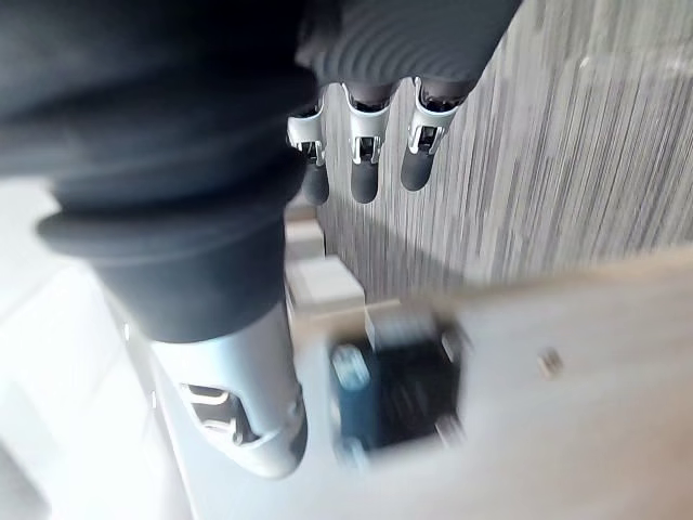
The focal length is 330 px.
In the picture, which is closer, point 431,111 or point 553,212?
point 431,111

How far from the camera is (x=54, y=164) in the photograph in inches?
1.77

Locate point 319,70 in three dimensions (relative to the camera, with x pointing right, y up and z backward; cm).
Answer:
(-0.4, 4.0, -6.6)

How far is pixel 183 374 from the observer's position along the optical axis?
2.72 inches

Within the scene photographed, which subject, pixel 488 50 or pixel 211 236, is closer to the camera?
pixel 211 236

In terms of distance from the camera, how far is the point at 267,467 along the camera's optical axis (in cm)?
9.2

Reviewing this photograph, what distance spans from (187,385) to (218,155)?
0.049m

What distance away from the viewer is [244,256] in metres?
0.059

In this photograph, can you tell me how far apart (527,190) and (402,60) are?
92.4cm

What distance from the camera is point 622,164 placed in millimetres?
756

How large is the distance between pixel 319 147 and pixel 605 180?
0.917 meters

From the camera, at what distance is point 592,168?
776 millimetres

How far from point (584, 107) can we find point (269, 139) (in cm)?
94.3

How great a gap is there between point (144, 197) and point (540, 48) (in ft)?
3.047

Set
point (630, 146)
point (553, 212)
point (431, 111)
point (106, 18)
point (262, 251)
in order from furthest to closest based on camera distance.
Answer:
point (553, 212) > point (630, 146) > point (431, 111) > point (262, 251) > point (106, 18)

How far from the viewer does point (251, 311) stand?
0.066m

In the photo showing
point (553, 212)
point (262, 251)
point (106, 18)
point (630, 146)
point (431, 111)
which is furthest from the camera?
point (553, 212)

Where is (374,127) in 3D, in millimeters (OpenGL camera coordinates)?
(16, 63, -142)

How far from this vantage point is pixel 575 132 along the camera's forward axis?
754mm

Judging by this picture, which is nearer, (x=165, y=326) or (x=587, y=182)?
(x=165, y=326)

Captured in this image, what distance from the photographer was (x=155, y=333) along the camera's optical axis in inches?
2.52

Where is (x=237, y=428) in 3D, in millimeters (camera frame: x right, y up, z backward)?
(-24, -38, -78)
